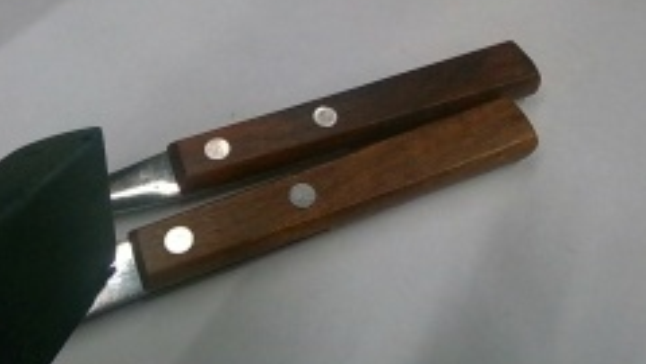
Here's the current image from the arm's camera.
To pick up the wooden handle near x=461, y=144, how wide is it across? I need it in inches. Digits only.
0.5
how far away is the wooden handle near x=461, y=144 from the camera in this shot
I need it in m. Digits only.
0.143
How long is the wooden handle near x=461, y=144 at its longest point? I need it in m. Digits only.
0.098
